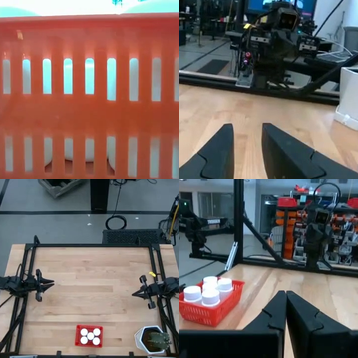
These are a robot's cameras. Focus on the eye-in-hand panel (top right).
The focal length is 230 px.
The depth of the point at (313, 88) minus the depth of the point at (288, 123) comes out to 194 millimeters.
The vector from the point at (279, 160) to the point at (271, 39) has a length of 529 millimeters.
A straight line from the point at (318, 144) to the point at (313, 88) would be 301 millimeters long.
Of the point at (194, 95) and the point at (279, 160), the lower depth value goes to the point at (279, 160).
